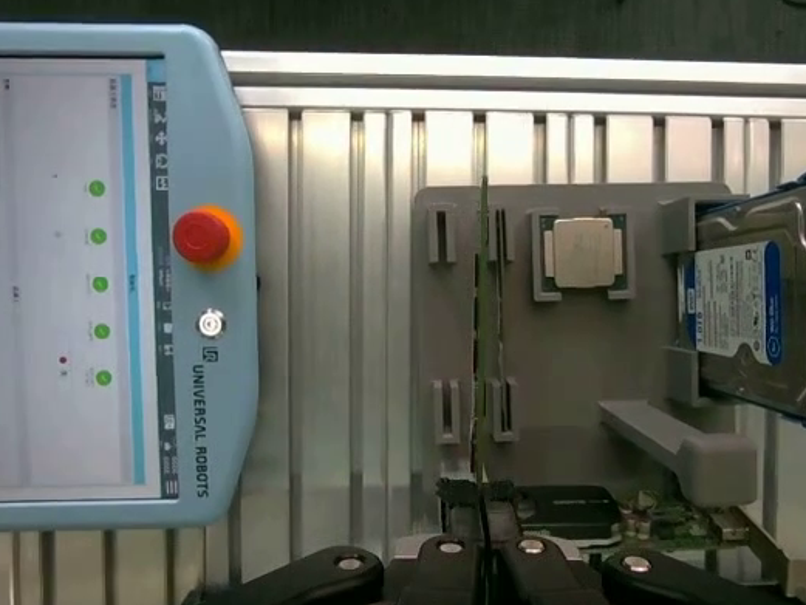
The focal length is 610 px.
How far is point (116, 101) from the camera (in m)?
0.350
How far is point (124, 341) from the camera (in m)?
0.359
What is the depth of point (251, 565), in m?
0.394
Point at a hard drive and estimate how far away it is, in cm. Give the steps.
Position in the image: (778, 282)
Endpoints: (774, 409), (787, 185)
Size in the image = √((787 − 774)² + (409 − 185)²) = 224 px
Actual size ≈ 10.5 cm
Distance = focal length × actual size / size in the image = 610 × 10.5 / 224 = 28.6 cm
